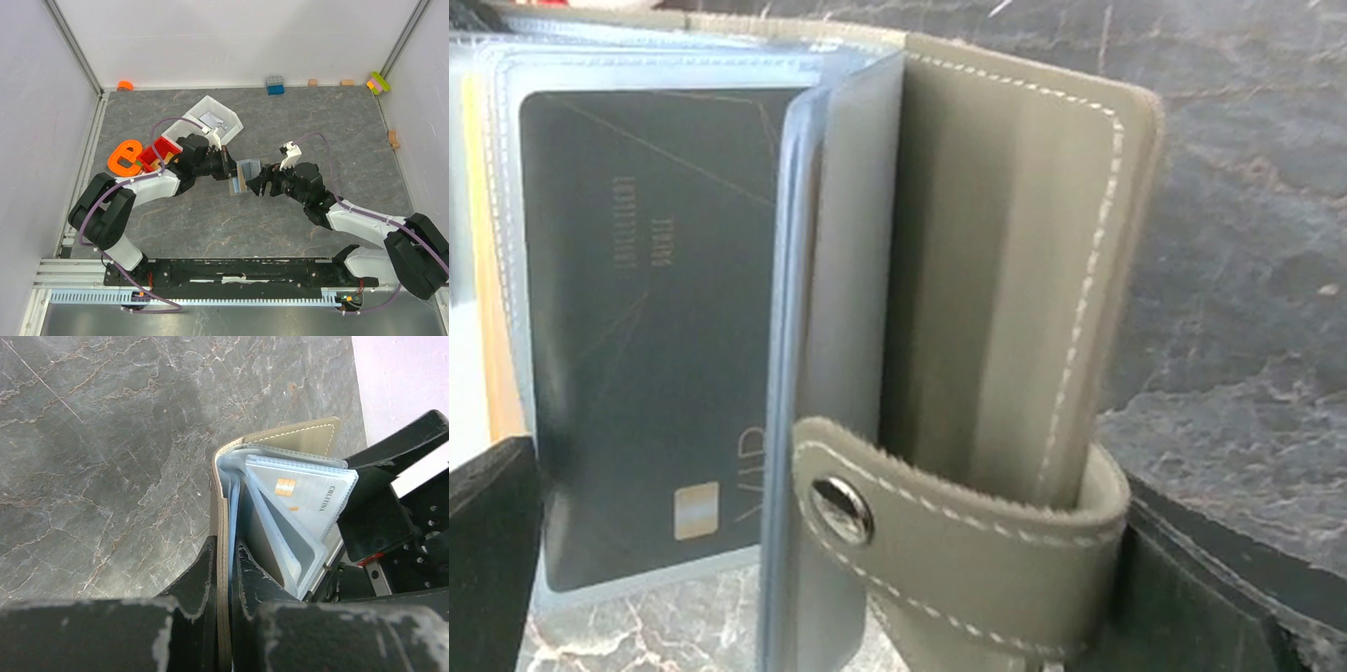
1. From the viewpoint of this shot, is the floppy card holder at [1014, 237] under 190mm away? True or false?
true
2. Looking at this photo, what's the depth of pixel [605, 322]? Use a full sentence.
In this image, the depth of pixel [605, 322] is roughly 131mm.
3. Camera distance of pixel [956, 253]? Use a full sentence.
In this image, the depth of pixel [956, 253] is roughly 118mm.
